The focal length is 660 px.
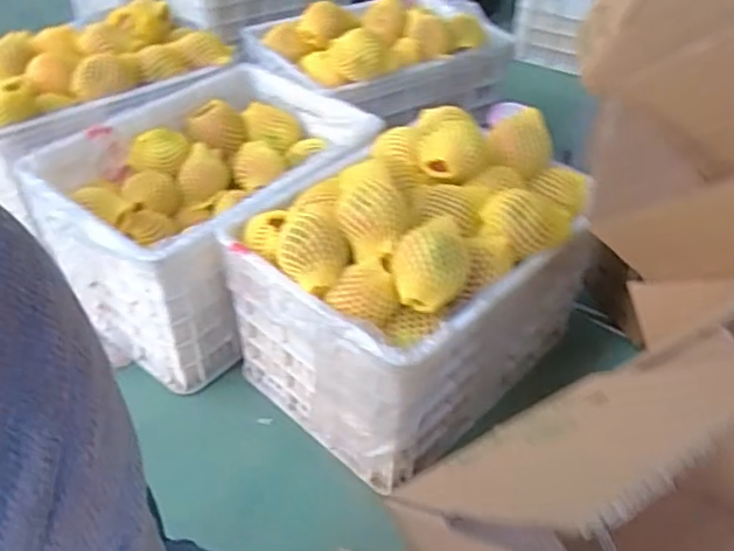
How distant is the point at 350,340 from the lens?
73.7 cm

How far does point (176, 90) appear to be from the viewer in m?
1.19

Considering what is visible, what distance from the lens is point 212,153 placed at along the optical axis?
45.87 inches

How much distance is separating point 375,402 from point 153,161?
1.915ft

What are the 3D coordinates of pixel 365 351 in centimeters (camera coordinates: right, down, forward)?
(-0.1, 8.5, 73.3)

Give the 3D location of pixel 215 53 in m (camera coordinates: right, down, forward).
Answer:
(-0.292, -0.428, 1.274)

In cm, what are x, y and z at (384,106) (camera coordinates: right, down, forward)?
(3.3, -32.1, 125.7)

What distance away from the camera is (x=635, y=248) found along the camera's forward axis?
623mm

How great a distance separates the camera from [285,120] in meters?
1.22

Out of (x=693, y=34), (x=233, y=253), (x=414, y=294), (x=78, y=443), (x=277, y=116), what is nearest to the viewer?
(x=78, y=443)

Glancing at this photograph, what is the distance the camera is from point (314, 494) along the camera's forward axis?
93.4 cm

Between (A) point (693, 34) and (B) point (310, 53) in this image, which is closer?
(A) point (693, 34)

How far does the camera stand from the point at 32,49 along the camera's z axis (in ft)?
3.89

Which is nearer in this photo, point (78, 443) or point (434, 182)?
point (78, 443)

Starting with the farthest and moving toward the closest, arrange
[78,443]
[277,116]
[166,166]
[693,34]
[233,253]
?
1. [277,116]
2. [166,166]
3. [233,253]
4. [693,34]
5. [78,443]

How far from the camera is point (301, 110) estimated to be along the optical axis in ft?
3.97

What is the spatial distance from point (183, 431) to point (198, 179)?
1.397ft

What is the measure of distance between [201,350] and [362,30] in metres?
0.67

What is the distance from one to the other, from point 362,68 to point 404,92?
90 millimetres

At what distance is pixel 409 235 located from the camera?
0.79 meters

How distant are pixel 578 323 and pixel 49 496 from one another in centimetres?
111.6

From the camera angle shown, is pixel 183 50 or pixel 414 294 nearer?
pixel 414 294

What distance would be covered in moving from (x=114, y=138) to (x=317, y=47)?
16.55 inches
